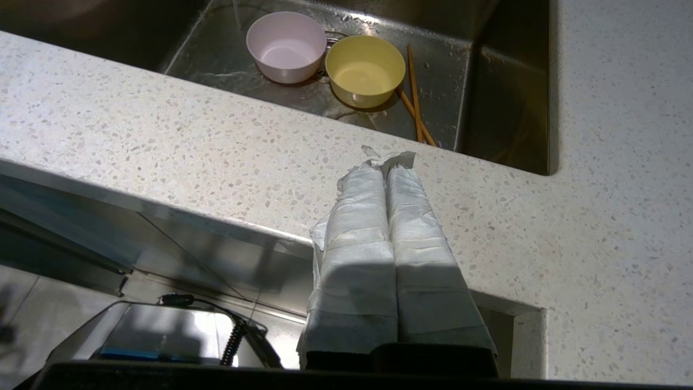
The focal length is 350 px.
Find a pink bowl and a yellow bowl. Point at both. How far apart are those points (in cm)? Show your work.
Pink bowl: pixel (285, 38), depth ≈ 57.6 cm
Yellow bowl: pixel (364, 61), depth ≈ 56.7 cm
Offset in the image plane ≈ 13.8 cm
Depth offset = 57.6 - 56.7 = 0.9 cm
Total distance = sqrt(offset in the image plane^2 + depth offset^2) = sqrt(13.8^2 + 0.9^2) = 13.8 cm
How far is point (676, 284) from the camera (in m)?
0.234
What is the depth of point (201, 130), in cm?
25.2
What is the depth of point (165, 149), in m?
0.243
